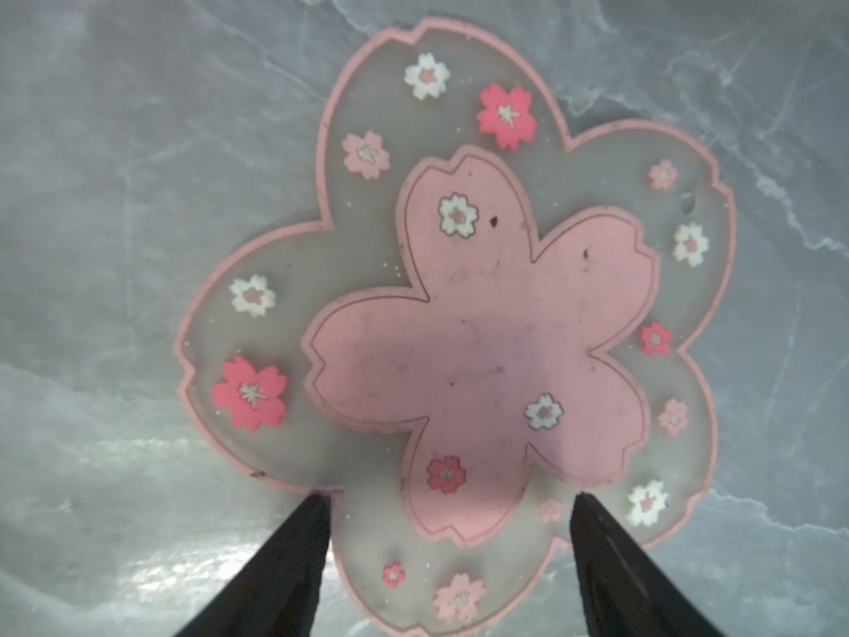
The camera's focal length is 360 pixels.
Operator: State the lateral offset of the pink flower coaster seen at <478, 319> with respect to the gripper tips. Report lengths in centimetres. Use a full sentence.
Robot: Compared with the fingertips, the pink flower coaster seen at <478, 319> sits off to the side by 0.9 centimeters to the right.
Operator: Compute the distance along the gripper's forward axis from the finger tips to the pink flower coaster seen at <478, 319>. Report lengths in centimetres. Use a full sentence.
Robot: Moving straight along its axis, the tool tip reaches the level of the pink flower coaster seen at <478, 319> after 2.3 centimeters.
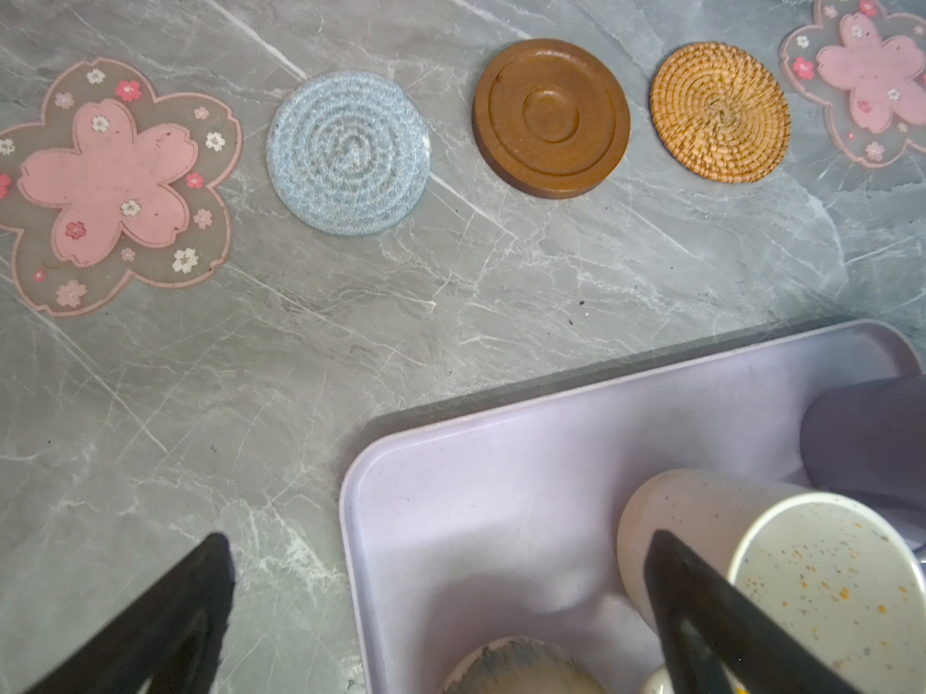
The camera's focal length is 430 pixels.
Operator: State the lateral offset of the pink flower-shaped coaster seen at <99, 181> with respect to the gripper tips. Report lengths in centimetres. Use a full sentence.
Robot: Compared with the fingertips, the pink flower-shaped coaster seen at <99, 181> sits off to the side by 20.3 centimeters to the left.
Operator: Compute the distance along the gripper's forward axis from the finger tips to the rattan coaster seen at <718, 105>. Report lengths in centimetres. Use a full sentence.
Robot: Moving straight along its axis, the tool tip reaches the level of the rattan coaster seen at <718, 105> after 28.1 centimeters.
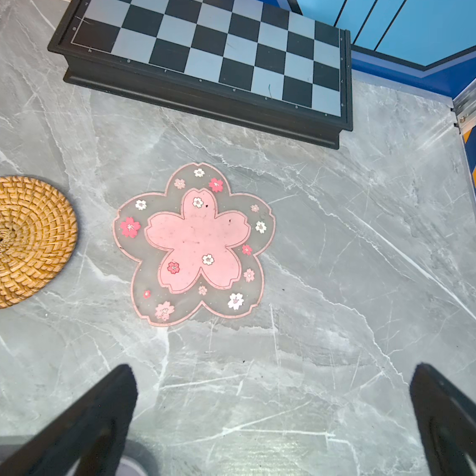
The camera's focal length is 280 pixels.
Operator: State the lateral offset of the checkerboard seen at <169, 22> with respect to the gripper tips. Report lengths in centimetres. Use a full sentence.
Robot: Compared with the fingertips, the checkerboard seen at <169, 22> sits off to the side by 10.9 centimeters to the left.
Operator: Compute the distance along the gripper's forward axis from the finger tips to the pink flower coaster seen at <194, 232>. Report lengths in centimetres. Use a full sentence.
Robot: Moving straight along its axis, the tool tip reaches the level of the pink flower coaster seen at <194, 232> after 18.0 centimeters.
